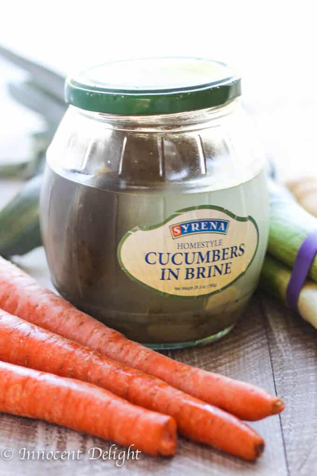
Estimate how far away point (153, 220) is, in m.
0.508
